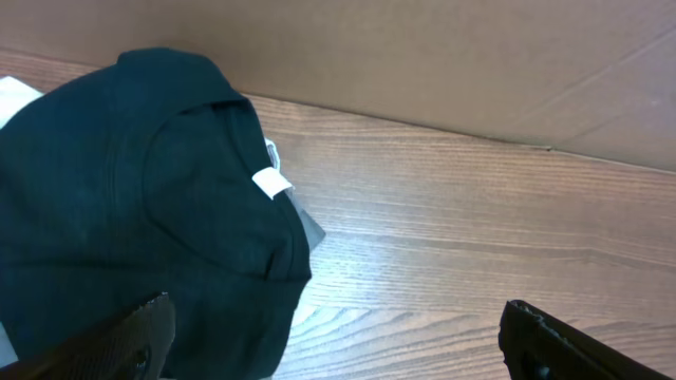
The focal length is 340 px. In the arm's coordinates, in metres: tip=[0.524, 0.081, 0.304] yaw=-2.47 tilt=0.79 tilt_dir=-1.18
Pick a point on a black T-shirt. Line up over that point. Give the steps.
Black T-shirt: at (139, 216)
Where the gripper would land: (268, 301)
Error right in the picture ≈ -0.100 m
Error up in the picture ≈ 0.059 m
Picture right, in the arm's axes = (cos(yaw), sin(yaw)) = (cos(-2.47), sin(-2.47)) = (-0.783, -0.622)
Picture up, in the arm's axes = (-sin(yaw), cos(yaw)) = (0.622, -0.783)
Move = error right × picture right + error up × picture up = -0.100 × (-0.783, -0.622) + 0.059 × (0.622, -0.783) = (0.115, 0.016) m
Goal = tip + move = (0.524, 0.081) + (0.115, 0.016) = (0.639, 0.097) m
Distance to move = √(0.115² + 0.016²) = 0.116 m
Lined up before the move (within 0.02 m)? 0.116 ≥ 0.02, so no
